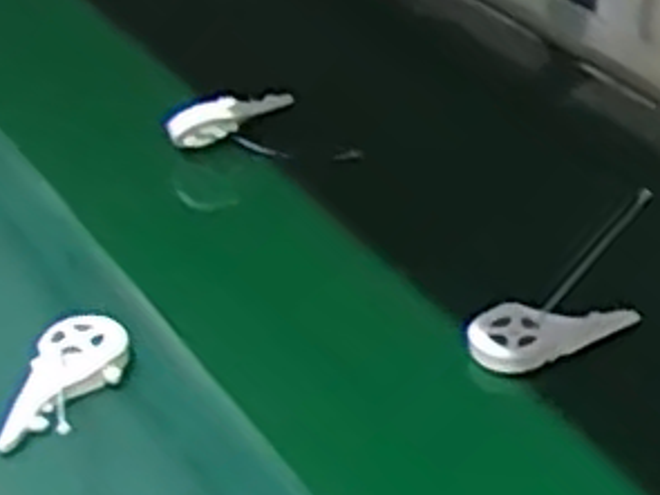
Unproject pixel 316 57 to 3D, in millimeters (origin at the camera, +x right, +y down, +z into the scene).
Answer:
(-13, -182, 1276)

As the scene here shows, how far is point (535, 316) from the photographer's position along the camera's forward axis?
2.321 feet

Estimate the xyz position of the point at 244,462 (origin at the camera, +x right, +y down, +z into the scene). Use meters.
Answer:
(-0.041, 0.104, 0.638)

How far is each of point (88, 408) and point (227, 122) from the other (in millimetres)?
245

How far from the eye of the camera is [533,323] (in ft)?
2.304

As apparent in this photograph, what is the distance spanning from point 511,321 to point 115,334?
0.212 meters

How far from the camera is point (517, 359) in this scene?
69.4cm

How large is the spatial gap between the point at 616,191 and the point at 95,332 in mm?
976

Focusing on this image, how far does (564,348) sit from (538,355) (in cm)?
2.1

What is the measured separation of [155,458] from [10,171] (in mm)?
624

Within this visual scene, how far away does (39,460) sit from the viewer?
2.166 feet

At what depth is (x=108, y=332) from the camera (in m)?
0.712

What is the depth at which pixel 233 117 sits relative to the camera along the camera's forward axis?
0.873 metres

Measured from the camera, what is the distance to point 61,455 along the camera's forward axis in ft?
2.167

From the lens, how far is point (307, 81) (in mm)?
1330

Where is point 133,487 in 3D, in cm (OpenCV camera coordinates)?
(-9.5, 11.6, 63.5)

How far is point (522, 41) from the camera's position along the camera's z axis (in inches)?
63.92

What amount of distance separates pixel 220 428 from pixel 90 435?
0.219 ft
